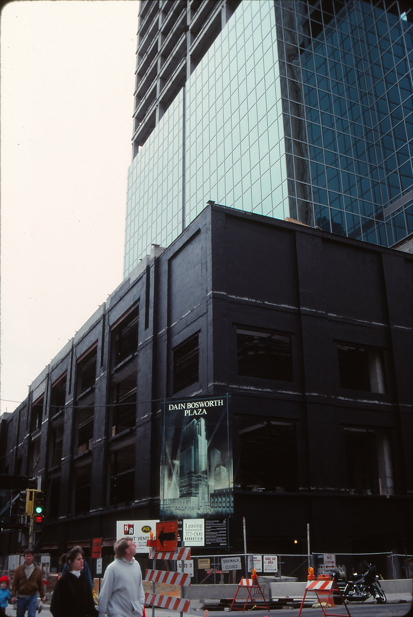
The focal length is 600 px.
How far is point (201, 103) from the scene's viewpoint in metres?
77.2

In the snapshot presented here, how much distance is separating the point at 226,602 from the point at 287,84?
5053cm

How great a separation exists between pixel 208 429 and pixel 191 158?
54.0m

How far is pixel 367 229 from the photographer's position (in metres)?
59.5

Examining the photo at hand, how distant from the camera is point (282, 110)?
191ft

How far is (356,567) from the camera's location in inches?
1184

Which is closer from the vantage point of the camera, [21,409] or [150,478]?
[150,478]

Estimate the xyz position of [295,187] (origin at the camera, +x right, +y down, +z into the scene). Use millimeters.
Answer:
(8135, -11058, 54875)

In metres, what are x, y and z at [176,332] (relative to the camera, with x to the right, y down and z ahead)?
(-1.77, 1.39, 34.94)

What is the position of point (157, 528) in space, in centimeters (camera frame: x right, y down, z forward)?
(-140, 629, 1711)

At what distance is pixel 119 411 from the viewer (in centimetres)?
4684

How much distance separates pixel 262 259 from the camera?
3416 cm

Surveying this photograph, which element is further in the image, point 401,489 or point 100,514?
point 100,514

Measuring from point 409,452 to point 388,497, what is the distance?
9.69 ft

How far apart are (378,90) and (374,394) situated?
146 feet

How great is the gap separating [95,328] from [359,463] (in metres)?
23.5

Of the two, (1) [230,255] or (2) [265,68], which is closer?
(1) [230,255]

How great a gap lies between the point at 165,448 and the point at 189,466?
6.01 ft

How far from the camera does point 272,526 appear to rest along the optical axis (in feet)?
95.1

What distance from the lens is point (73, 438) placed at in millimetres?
49656

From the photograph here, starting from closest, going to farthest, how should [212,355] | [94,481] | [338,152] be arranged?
[212,355] → [94,481] → [338,152]

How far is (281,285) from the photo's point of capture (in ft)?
112

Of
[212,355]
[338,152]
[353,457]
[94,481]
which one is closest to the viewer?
[212,355]
